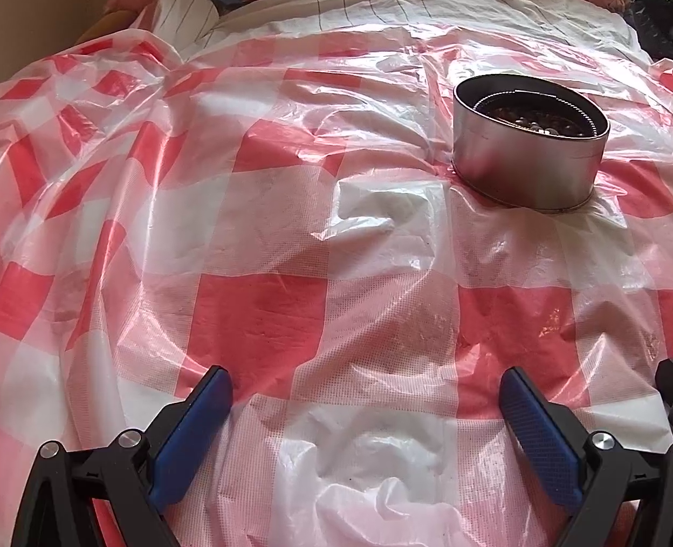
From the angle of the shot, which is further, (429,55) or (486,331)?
(429,55)

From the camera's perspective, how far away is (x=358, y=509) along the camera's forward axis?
0.250 ft

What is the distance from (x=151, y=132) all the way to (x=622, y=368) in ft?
0.965

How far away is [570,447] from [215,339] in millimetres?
124

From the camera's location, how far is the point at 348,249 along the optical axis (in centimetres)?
13.4

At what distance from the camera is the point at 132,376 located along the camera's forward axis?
101 millimetres

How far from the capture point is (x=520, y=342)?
0.368ft

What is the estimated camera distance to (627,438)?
75mm

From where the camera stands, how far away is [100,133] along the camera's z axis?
0.293 m

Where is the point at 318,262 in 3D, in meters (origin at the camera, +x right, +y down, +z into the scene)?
(-0.007, -0.004, 0.132)

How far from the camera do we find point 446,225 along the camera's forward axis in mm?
138

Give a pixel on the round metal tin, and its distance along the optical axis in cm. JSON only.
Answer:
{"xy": [528, 152], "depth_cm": 13.6}

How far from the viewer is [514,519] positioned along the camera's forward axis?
2.75 inches

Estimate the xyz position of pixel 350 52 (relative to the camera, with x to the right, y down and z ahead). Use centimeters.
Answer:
(1.1, -25.2, 31.8)

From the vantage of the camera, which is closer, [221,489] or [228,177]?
[221,489]

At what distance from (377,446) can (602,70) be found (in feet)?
1.628

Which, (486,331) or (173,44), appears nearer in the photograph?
(486,331)

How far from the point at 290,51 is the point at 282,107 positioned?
0.675 ft

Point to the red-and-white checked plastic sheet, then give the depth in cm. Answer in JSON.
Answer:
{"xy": [269, 314], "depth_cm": 12.4}
